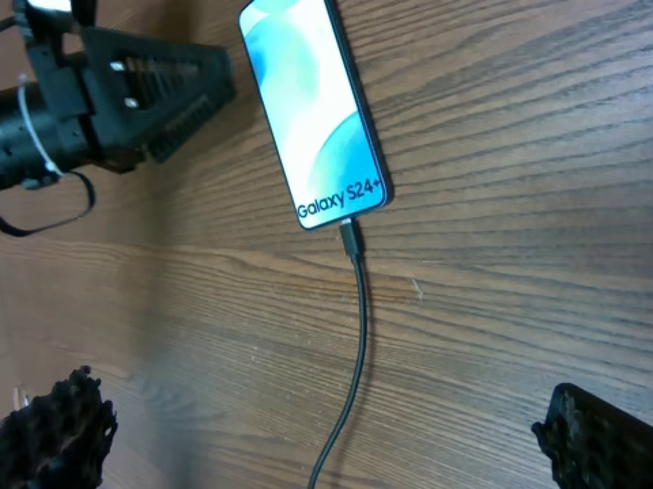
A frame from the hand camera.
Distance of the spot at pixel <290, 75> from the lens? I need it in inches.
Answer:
The spot at pixel <290, 75> sits about 11.1 inches away.
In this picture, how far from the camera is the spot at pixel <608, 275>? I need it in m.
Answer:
0.199 metres from the camera.
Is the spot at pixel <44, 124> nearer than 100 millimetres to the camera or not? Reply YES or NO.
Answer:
NO
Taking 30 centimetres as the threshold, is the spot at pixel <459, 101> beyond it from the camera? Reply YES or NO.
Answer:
NO
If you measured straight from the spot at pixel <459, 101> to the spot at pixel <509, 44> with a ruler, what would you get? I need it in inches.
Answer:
That's roughly 1.4 inches.
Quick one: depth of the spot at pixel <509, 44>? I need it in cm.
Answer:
Estimated at 20.7 centimetres.
